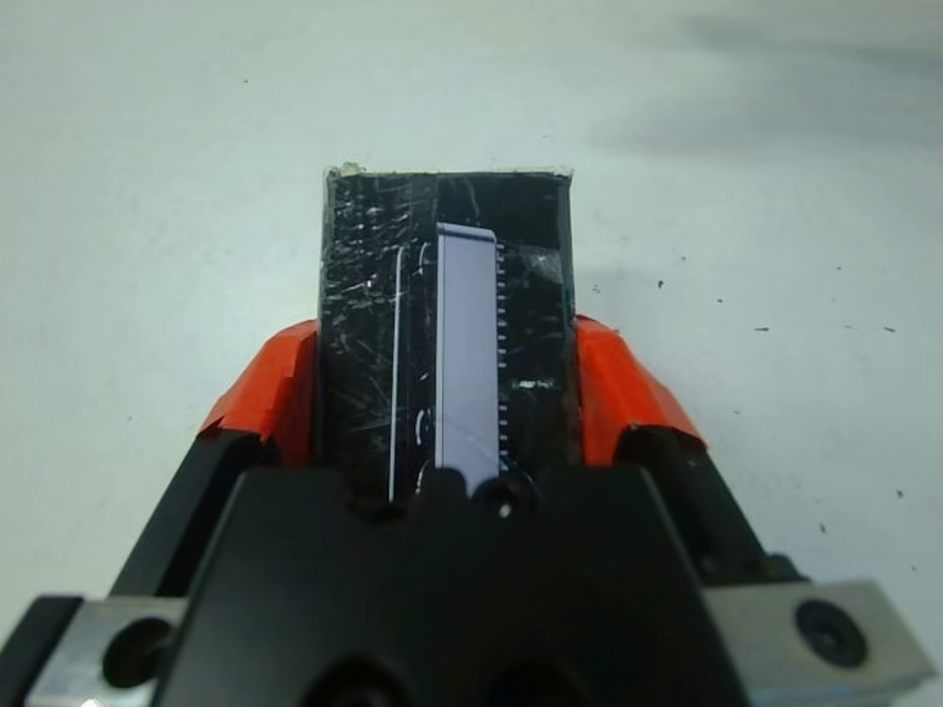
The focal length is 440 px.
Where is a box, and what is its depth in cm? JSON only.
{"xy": [447, 317], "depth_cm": 10.0}
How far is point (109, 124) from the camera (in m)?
0.19
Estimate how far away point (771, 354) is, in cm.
11.6
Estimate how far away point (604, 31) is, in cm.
18.8
